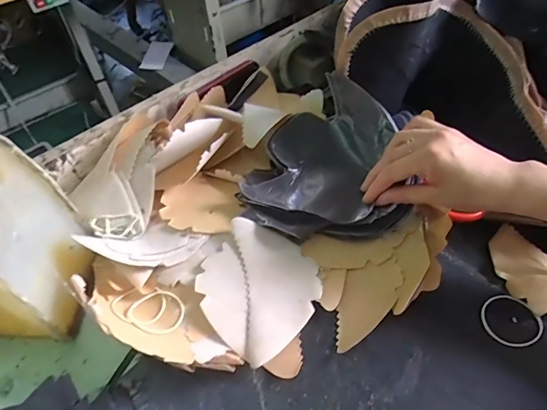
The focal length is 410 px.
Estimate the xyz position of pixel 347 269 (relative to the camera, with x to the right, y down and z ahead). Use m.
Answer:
(0.075, 0.066, 0.411)

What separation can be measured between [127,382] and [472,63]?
51.0 cm

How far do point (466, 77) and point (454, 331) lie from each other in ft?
1.01

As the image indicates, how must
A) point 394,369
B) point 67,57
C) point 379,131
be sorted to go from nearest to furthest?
point 394,369 → point 379,131 → point 67,57

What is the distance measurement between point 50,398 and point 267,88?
0.40 meters

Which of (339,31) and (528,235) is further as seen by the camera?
(339,31)

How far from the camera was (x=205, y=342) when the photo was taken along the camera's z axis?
0.37 metres

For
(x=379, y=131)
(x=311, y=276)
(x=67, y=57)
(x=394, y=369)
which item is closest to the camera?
(x=394, y=369)

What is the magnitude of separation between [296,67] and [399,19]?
0.736 ft

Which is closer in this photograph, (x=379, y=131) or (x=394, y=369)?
(x=394, y=369)

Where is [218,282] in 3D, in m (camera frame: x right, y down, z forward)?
(-0.052, 0.075, 0.401)

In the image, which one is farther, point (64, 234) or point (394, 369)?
point (64, 234)

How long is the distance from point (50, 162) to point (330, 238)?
0.32 metres

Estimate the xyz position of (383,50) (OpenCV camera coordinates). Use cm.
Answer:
(12.2, -17.2, 44.9)

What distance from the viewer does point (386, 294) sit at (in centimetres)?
39.3

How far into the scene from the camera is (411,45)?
464 mm

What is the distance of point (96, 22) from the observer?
1.77 m

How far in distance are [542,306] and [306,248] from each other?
0.24m

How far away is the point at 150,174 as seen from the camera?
46.9 cm

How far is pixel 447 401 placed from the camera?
13.65 inches

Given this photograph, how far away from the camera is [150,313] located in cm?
39.6

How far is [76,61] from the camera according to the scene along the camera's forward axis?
1564 millimetres

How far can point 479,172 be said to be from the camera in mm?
349
